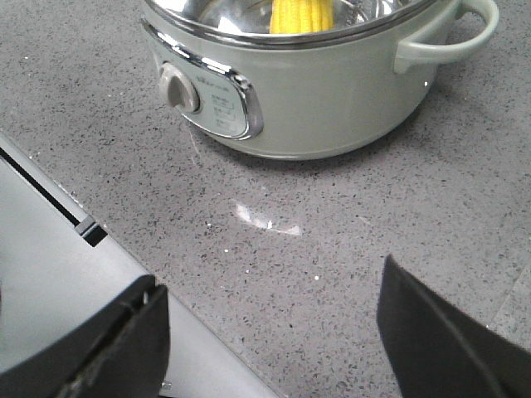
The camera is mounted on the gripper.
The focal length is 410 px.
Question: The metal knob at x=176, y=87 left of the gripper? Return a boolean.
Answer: true

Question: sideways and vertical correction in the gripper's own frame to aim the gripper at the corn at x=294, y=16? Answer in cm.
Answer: 2.0 centimetres to the right and 8.5 centimetres up

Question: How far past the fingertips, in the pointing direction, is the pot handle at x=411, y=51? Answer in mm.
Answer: 169 millimetres

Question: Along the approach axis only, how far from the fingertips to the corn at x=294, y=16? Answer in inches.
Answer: 9.9 inches

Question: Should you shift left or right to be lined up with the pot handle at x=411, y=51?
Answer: right

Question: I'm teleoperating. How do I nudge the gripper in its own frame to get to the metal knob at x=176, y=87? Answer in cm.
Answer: 6.7 centimetres to the left, 3.6 centimetres up and 20.2 centimetres forward

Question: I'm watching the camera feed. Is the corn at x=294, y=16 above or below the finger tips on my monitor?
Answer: above

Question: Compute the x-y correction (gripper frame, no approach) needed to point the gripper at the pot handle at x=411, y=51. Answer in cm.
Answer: 8.7 centimetres to the right and 6.1 centimetres up

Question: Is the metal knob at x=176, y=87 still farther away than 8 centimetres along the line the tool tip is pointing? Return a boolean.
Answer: true

